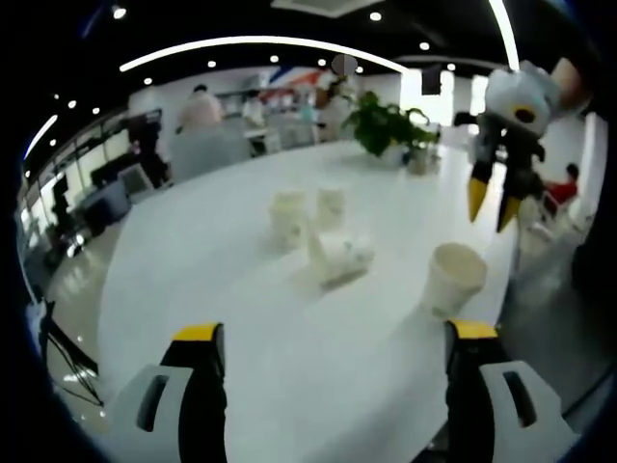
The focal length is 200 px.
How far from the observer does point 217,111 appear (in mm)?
1757

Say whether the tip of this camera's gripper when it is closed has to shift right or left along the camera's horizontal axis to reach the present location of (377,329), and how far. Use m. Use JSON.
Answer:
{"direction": "right", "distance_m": 0.064}

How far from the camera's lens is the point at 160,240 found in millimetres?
409

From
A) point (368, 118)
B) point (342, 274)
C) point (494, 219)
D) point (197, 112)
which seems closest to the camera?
point (342, 274)

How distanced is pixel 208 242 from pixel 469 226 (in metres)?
0.625

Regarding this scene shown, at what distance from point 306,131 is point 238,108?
2.633m

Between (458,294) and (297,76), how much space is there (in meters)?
5.895

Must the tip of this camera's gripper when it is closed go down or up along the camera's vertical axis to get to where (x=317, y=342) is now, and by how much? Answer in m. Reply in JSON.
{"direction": "down", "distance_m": 0.078}

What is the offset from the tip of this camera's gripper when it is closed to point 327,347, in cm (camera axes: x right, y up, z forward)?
(0.1, -8.2, 9.5)

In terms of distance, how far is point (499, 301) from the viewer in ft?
0.795

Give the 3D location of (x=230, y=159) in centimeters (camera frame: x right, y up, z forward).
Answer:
(-53.6, 42.1, 97.3)

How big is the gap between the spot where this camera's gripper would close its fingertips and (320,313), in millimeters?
148

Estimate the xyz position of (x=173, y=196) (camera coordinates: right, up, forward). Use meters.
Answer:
(-0.670, 0.174, 0.681)

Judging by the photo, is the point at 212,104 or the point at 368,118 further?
the point at 212,104

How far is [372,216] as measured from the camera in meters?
0.472

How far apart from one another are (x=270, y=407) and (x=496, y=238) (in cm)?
56.5

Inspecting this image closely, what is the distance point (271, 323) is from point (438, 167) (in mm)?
872

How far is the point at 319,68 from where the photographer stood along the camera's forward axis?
431.2 cm

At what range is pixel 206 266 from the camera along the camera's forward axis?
335 mm

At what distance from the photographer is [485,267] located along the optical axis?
18.4 centimetres

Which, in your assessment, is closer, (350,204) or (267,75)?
(350,204)

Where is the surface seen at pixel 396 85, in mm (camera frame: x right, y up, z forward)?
(1926, 4297, 4418)

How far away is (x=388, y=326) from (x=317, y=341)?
0.306ft

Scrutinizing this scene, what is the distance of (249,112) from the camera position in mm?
3351

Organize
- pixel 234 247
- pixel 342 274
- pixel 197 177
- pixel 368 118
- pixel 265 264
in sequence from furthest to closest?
pixel 197 177
pixel 368 118
pixel 234 247
pixel 265 264
pixel 342 274

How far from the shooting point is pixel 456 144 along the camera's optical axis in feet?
13.030

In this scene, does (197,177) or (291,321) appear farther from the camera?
(197,177)
